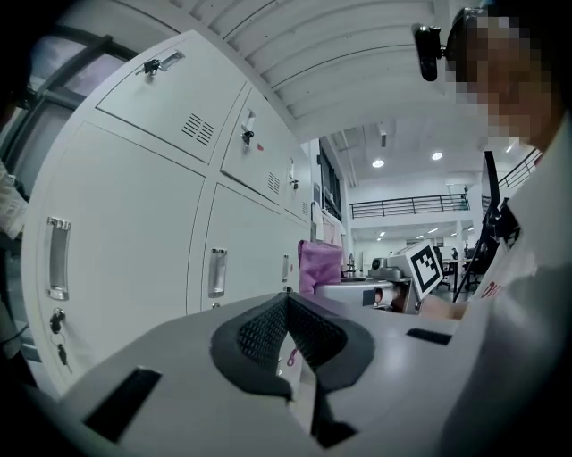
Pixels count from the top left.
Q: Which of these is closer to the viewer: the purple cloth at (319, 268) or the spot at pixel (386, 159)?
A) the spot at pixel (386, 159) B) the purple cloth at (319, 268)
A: B
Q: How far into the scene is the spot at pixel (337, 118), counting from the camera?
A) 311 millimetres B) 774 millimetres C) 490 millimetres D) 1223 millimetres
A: D
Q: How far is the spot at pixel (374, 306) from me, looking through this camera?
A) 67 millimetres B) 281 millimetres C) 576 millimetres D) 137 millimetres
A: D
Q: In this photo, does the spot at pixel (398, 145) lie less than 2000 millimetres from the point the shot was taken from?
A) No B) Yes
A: A
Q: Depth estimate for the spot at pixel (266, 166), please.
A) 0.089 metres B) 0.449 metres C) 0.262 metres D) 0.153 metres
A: B
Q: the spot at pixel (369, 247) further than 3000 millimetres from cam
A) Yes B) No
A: A
